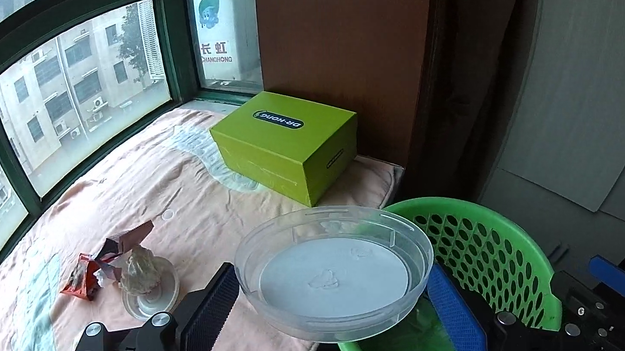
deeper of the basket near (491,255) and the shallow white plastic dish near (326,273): The basket
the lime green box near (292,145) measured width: 15.8 cm
